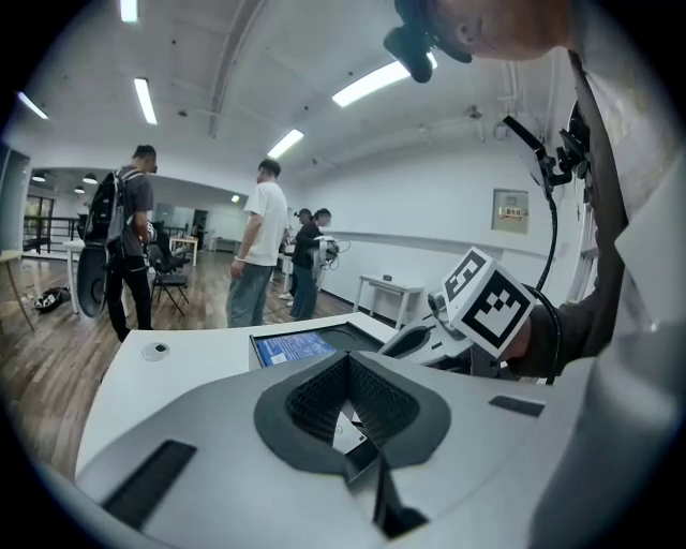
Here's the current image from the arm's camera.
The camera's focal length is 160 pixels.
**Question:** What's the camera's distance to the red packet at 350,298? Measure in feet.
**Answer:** Not found.

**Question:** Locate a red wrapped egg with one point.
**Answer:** No red wrapped egg visible.

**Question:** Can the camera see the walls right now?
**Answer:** Yes.

